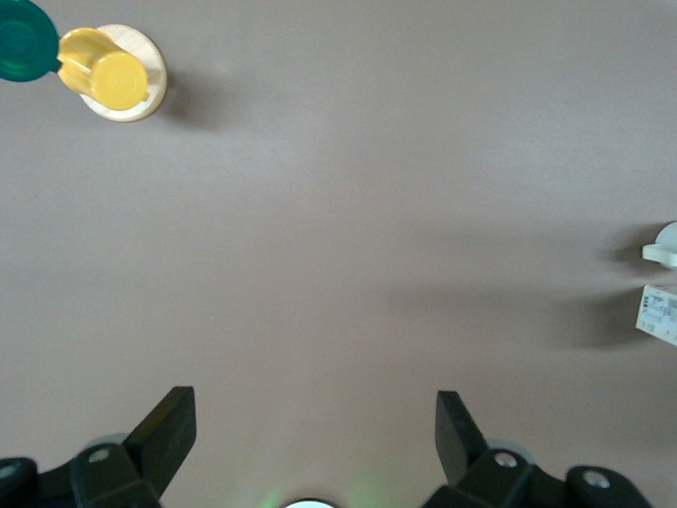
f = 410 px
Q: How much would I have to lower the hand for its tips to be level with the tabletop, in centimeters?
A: 48.0 cm
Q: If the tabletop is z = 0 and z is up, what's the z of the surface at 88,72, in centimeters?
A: 15.9 cm
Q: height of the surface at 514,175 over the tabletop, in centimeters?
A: 0.0 cm
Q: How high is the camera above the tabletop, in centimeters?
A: 62.9 cm
